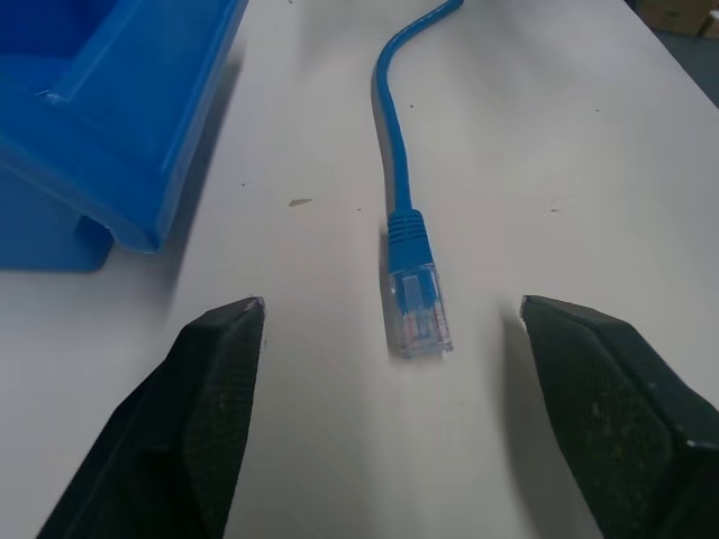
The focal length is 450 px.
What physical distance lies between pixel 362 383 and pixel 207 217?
7.0 cm

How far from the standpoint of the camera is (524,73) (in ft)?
0.627

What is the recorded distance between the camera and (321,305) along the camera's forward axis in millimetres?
115

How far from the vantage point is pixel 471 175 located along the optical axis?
148mm

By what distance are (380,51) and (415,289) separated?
0.442 ft

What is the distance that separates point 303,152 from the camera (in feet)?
0.501

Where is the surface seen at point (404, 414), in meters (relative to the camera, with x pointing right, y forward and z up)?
(0.010, 0.099, -0.032)

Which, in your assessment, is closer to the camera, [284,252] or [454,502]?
[454,502]

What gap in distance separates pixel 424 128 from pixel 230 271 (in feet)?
0.293

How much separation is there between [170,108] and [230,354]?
0.217 ft

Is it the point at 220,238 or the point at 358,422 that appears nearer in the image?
the point at 358,422

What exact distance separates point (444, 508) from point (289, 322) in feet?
0.178

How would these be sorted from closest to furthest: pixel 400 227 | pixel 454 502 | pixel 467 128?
pixel 454 502, pixel 400 227, pixel 467 128

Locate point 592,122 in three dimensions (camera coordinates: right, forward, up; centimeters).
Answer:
(9.2, 17.4, 5.9)

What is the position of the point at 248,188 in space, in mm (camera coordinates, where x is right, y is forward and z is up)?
(-35, 141, 27)

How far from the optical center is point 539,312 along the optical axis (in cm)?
9.6

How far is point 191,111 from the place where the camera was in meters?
0.114

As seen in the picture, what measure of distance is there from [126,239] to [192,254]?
0.113ft

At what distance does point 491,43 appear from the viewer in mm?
205

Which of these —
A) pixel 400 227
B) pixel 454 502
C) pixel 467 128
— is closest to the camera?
pixel 454 502

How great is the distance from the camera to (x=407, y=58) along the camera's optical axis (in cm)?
19.2

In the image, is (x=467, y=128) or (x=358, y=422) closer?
(x=358, y=422)

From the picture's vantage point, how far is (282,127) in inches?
6.34
